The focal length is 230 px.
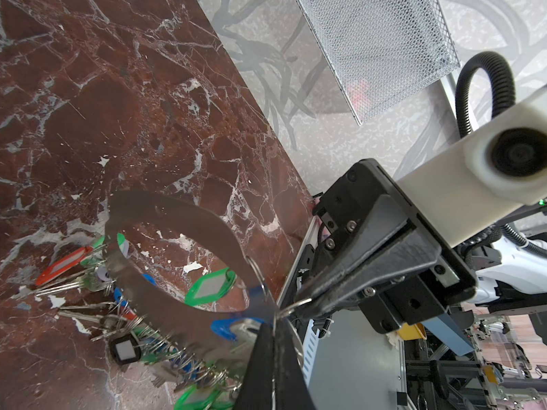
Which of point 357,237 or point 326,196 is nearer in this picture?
point 357,237

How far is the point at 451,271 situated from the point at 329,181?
0.558 metres

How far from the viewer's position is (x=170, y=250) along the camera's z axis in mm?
292

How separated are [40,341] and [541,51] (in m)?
0.799

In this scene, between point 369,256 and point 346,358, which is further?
point 346,358

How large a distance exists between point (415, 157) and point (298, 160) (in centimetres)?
30.1

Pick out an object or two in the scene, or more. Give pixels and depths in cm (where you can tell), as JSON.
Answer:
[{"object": "green key", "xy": [211, 285]}, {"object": "red key", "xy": [63, 264], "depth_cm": 20.8}, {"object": "keyring", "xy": [174, 213]}, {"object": "blue key", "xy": [227, 328]}]

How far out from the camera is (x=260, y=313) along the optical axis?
0.323 ft

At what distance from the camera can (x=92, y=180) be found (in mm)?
252

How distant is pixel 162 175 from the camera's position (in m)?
0.318

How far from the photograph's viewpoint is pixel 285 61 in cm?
57.8

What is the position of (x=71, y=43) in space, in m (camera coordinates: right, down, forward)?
(-0.247, -0.185, 0.282)

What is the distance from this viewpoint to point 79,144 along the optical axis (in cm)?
25.4

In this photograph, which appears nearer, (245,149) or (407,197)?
(407,197)

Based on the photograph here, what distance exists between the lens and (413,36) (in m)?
0.449

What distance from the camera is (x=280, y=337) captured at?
0.082 m

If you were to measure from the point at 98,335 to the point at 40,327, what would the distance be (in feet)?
0.138

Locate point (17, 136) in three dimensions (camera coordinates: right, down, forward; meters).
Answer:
(-0.241, -0.060, 0.217)
